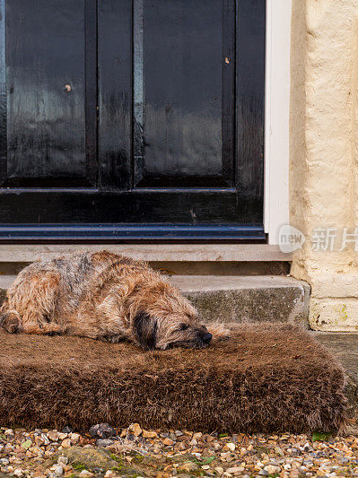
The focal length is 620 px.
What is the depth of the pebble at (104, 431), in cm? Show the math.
Edge pixels: (88, 431), (116, 431)
True size: about 13.0 cm
Size in the image = 116 - 88 = 28 px
Distance = focal length * true size / size in the image = 620 * 13.0 / 28 = 287.9 cm
